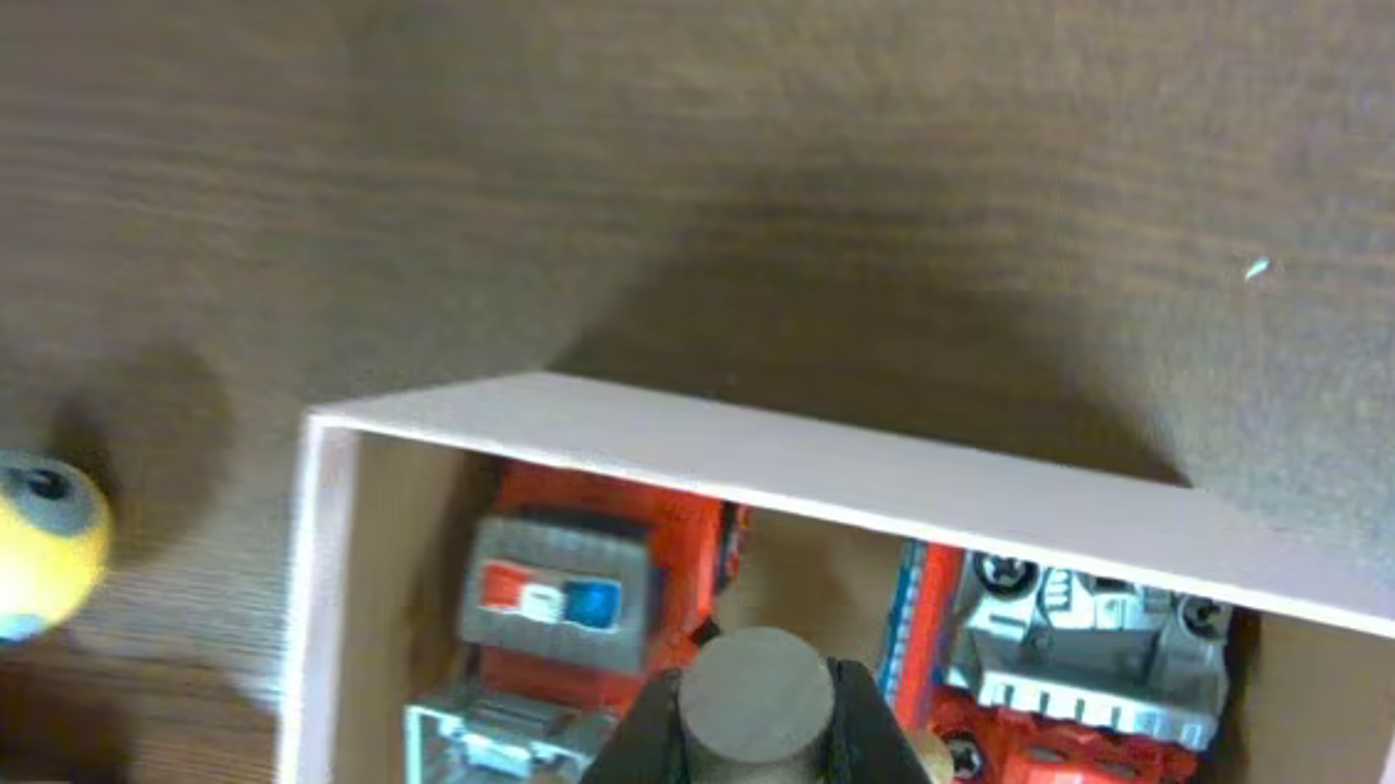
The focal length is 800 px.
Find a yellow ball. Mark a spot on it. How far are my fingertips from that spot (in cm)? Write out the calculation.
Where the fingertips would meet: at (730, 710), depth ≈ 9.5 cm
Yellow ball: at (30, 509), depth ≈ 23.0 cm
Ahead = object depth − fingertip depth = 23.0 − 9.5 = 13.5 cm
Right of the fingertips ≈ -20.3 cm
Down from the fingertips ≈ -0.8 cm
Distance = √(ahead² + right² + down²) = √(13.5² + (-20.3)² + (-0.8)²) = 24.4 cm
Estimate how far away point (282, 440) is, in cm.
25.0
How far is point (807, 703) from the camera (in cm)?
8.0
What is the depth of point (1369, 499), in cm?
20.7
